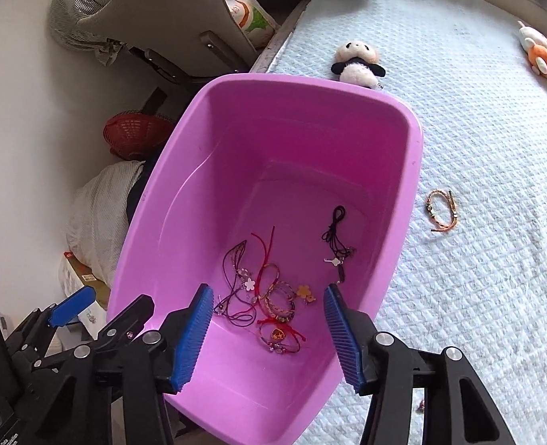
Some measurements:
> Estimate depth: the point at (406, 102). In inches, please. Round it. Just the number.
14
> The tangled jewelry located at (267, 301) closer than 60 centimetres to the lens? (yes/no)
Yes
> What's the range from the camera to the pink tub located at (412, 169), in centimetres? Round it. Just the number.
17
